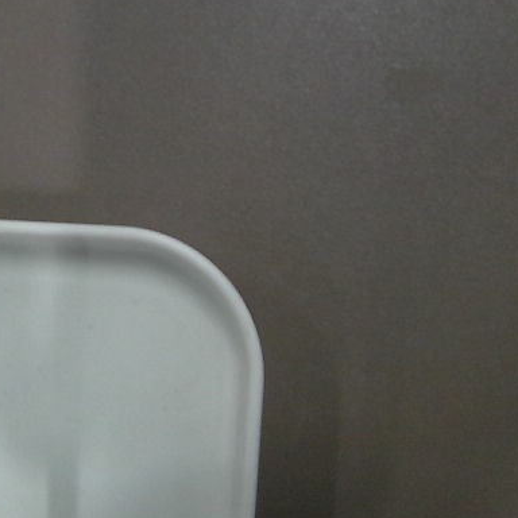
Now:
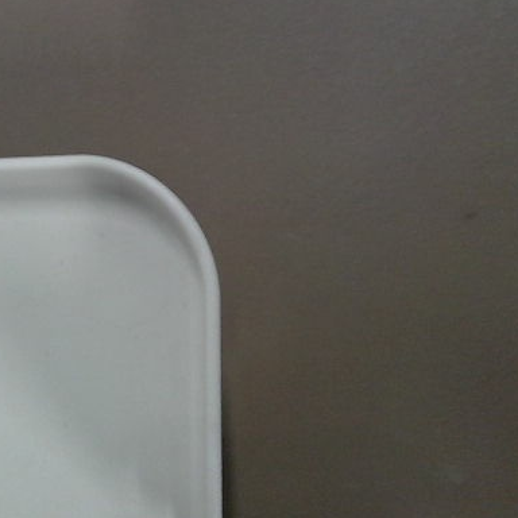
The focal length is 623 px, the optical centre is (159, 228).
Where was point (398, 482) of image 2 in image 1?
out of view
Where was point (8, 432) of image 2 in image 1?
out of view
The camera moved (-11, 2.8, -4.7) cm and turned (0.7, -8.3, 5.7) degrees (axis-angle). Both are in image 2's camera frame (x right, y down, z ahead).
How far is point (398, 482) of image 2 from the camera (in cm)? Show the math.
In image 1: out of view, so can't triangulate
Estimated depth ≈ 22.7 cm
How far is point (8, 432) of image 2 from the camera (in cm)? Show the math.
In image 1: out of view, so can't triangulate
Estimated depth ≈ 16.9 cm
